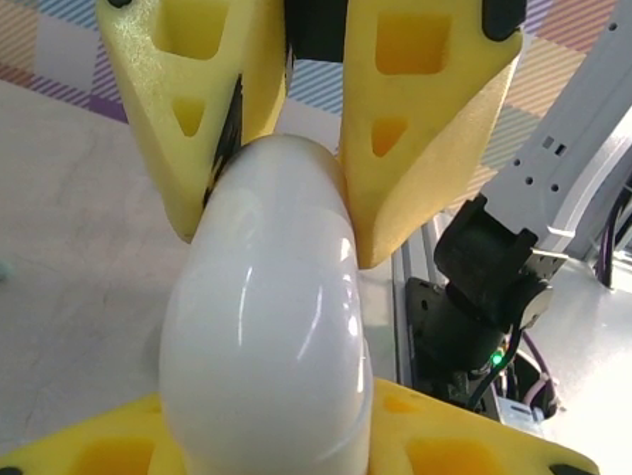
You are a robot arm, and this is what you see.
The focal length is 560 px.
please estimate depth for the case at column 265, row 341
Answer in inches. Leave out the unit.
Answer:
2.1
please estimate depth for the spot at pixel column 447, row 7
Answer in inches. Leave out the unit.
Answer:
3.1
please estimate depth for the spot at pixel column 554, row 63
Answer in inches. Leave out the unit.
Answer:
27.1
